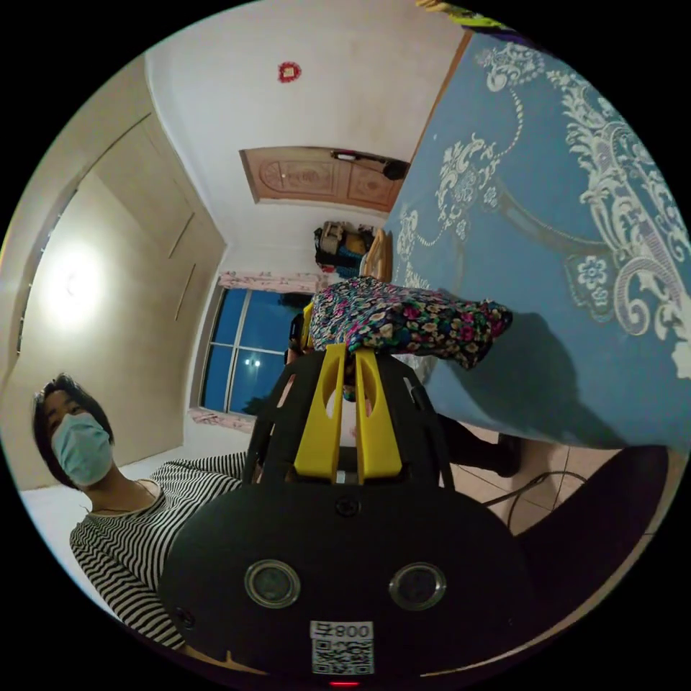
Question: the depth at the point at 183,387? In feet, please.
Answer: 14.7 ft

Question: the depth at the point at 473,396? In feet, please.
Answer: 1.6 ft

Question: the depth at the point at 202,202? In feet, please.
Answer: 11.7 ft

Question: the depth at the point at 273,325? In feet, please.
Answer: 17.9 ft

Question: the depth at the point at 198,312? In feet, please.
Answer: 15.9 ft

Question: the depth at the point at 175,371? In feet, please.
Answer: 13.7 ft

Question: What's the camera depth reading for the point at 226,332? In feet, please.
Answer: 17.7 ft

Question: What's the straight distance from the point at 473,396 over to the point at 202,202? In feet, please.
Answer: 21.5 ft

